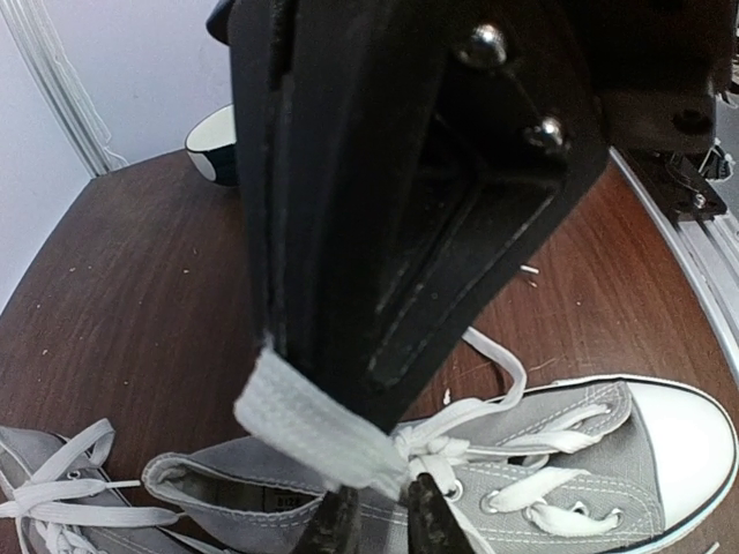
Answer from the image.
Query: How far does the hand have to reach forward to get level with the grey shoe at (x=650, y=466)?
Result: ~0.014 meters
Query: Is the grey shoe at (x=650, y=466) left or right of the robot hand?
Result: Right
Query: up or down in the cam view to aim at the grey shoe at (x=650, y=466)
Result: Down
